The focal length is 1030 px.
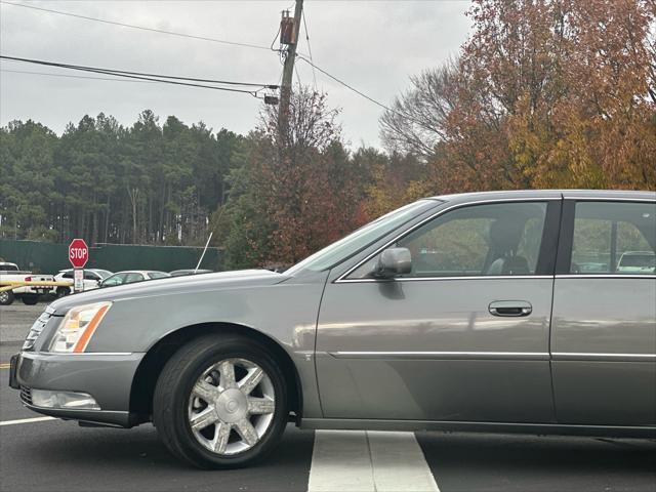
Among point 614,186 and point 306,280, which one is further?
point 614,186

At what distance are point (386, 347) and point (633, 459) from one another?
6.19 ft

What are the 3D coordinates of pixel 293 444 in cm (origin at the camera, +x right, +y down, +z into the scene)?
(-22, 126, 655)

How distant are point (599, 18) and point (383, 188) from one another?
143ft

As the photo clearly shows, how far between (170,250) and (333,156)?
22.0 metres

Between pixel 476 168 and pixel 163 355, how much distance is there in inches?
882

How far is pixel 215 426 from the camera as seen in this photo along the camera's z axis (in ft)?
18.1

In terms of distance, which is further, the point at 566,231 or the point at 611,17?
the point at 611,17

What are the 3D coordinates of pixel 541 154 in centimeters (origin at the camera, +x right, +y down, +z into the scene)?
(480, -206, 2317)

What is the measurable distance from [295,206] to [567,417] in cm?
2533

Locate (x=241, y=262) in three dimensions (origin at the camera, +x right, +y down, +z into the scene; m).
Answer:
(-3.09, 0.60, 36.88)

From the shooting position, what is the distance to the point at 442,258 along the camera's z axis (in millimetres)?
5723

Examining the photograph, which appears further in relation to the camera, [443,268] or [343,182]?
[343,182]

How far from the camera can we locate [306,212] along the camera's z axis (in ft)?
99.7

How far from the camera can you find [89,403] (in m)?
5.56

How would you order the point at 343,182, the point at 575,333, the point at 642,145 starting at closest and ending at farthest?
the point at 575,333, the point at 642,145, the point at 343,182

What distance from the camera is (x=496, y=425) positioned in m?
5.55

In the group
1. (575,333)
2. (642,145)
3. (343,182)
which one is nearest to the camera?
(575,333)

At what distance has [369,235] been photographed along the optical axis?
596 centimetres

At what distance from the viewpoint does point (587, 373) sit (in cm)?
546

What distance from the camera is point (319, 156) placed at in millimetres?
31438

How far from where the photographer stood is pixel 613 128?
1867 centimetres

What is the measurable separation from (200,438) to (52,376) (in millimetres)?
867
